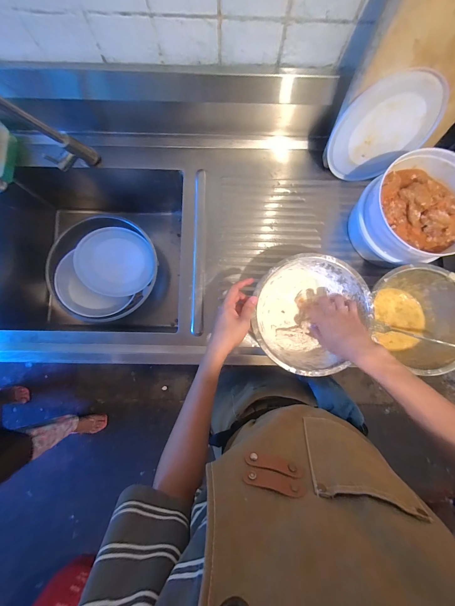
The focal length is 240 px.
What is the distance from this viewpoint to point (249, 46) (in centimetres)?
44.3

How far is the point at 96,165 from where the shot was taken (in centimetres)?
60.2

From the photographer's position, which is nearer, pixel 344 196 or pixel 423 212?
pixel 423 212

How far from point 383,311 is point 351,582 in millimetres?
505

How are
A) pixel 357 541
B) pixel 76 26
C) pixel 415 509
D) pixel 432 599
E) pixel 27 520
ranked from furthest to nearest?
pixel 27 520 → pixel 76 26 → pixel 415 509 → pixel 357 541 → pixel 432 599

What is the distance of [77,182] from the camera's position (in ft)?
2.57

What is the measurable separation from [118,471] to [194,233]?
4.770 feet

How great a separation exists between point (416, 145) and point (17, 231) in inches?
39.08

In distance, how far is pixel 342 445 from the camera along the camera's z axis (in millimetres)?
314

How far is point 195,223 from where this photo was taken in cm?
59.2

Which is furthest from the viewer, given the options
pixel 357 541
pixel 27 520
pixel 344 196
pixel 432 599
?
pixel 27 520

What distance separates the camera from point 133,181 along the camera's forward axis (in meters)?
0.75

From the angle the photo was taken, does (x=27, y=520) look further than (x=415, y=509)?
Yes

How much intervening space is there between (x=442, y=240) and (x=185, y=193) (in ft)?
1.86

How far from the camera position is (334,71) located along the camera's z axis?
47.9 cm

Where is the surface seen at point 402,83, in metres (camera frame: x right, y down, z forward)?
(0.302, -0.381, 0.421)

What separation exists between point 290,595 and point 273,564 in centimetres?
2.2

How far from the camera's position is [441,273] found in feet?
1.59

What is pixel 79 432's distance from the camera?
131.8cm

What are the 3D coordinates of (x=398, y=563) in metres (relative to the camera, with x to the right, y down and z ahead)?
(0.133, 0.203, 0.190)

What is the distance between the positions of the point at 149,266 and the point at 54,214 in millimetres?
371

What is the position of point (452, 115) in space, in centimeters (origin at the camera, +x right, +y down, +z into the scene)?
(45.6, -38.0, 49.3)

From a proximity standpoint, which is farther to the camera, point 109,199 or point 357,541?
point 109,199
